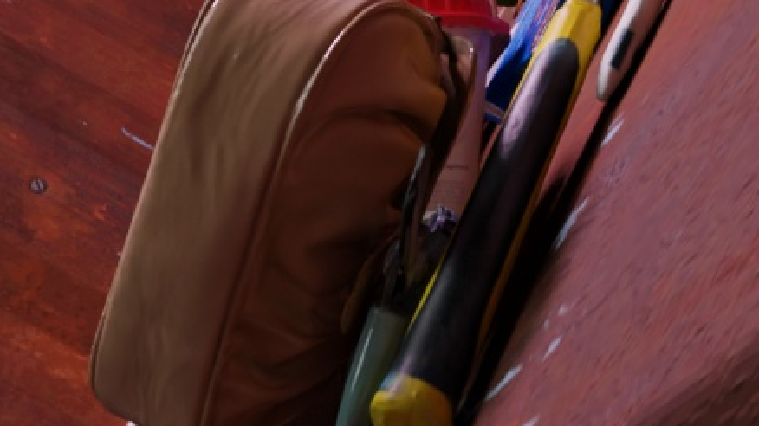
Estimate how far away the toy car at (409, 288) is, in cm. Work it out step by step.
Opposite edges: (438, 207), (353, 393)
Physical size ≈ 9.2 cm
Size in pixels = √((438 - 353)² + (393 - 207)²) = 205 px
Focal length ≈ 1590 px
Distance from the camera = focal length × physical size / size in pixels = 1590 × 9.2 / 205 = 71.4 cm
